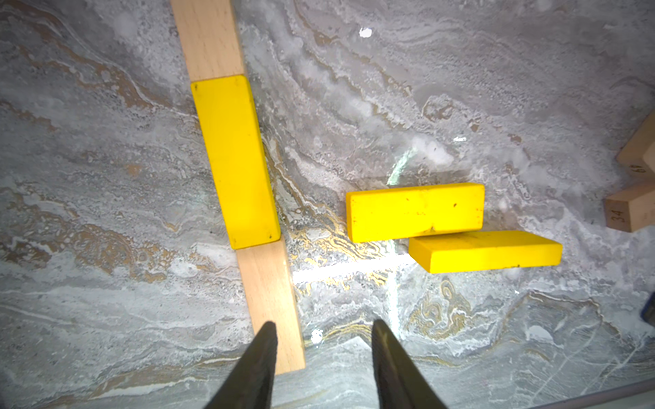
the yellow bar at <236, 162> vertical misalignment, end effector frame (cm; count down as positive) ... -4.7
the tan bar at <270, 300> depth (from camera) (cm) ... 14.9
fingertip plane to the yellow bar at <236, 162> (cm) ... 6.5
